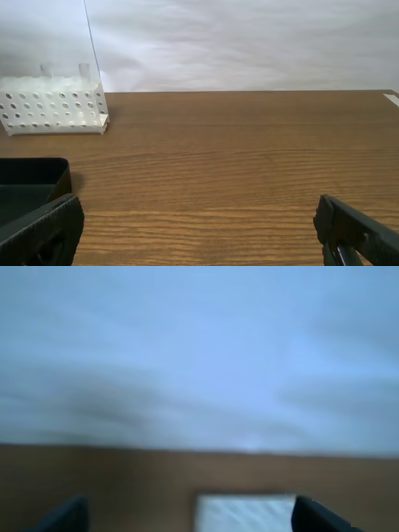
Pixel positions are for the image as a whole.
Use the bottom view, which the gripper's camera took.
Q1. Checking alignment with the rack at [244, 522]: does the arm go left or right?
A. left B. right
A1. B

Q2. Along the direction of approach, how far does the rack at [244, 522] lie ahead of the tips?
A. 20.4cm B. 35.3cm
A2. A

